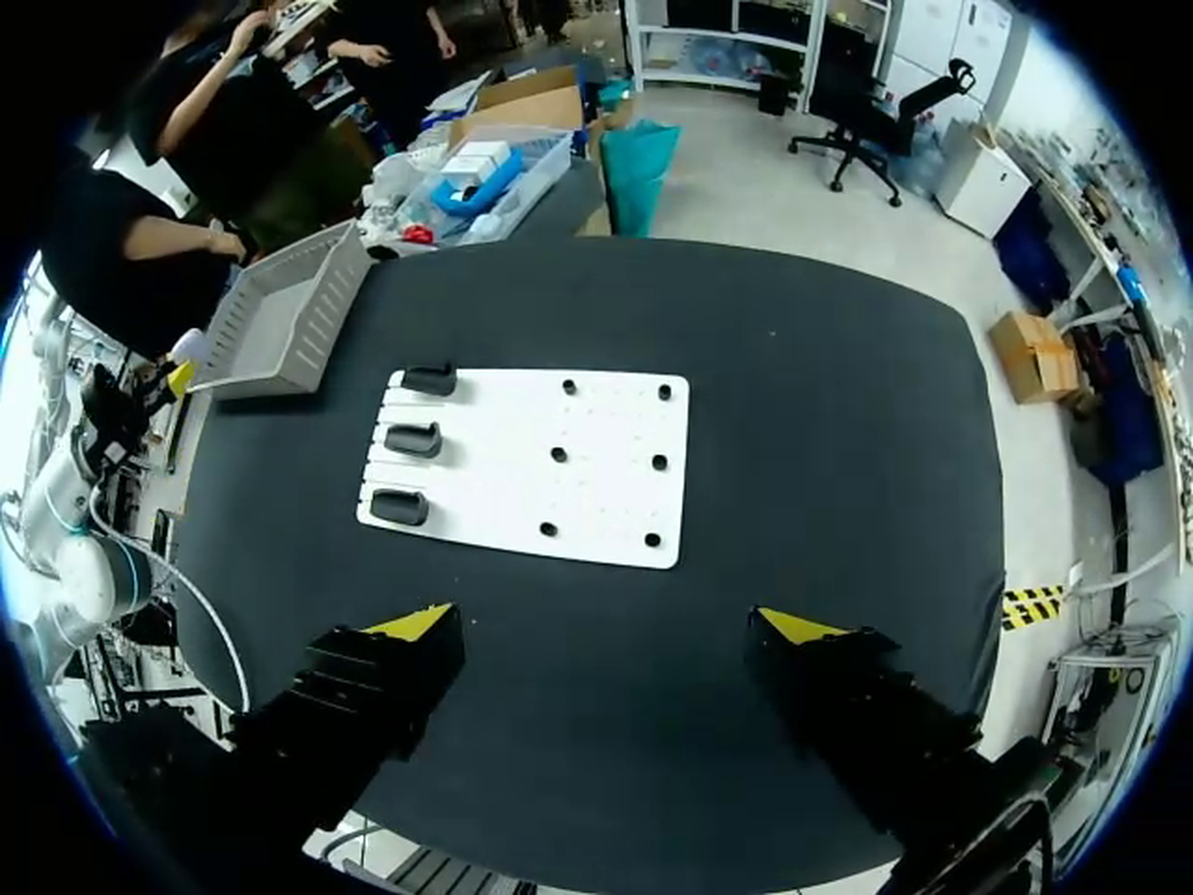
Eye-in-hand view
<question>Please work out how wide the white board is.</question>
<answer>Approximately 0.159 m.</answer>
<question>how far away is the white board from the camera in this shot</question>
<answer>Approximately 0.312 m.</answer>
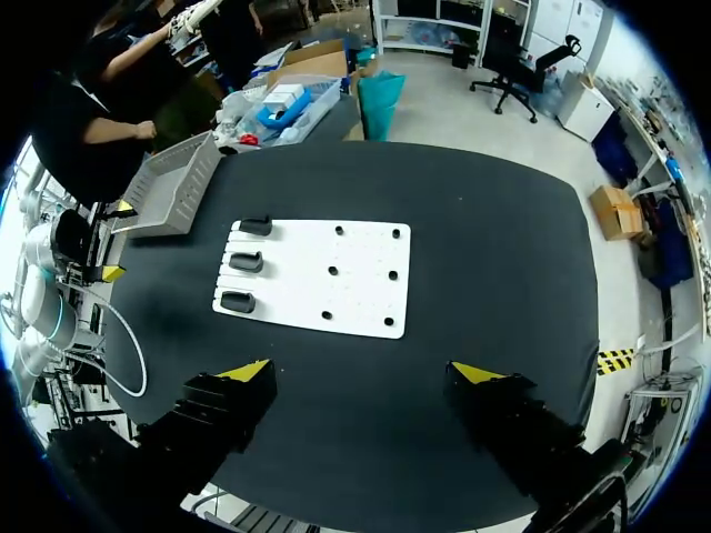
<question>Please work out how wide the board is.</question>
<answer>Approximately 0.159 m.</answer>
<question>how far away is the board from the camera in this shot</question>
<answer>Approximately 0.317 m.</answer>
